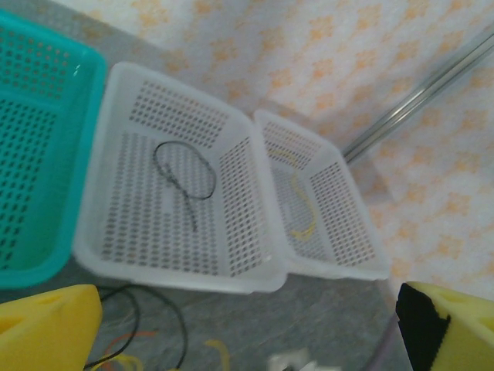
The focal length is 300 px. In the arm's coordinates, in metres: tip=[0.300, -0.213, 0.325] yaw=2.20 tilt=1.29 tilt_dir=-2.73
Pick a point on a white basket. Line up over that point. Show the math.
White basket: at (136, 236)
Where the gripper would land: below the image
Offset right in the image ≈ 0.025 m
Offset up in the image ≈ 0.202 m
Image right, in the arm's axes = (cos(yaw), sin(yaw)) = (cos(2.20), sin(2.20)) = (-0.589, 0.808)
Image up, in the arm's axes = (-sin(yaw), cos(yaw)) = (-0.808, -0.589)
Move = offset right * image right + offset up * image up = 0.025 * (-0.589, 0.808) + 0.202 * (-0.808, -0.589) = (-0.178, -0.099) m
Target = tip + move = (0.300, -0.213) + (-0.178, -0.099) = (0.122, -0.312) m
Distance to move = sqrt((-0.178)^2 + (-0.099)^2) = 0.204 m
Already lined up (within 0.02 m)? 0.204 >= 0.02, so no
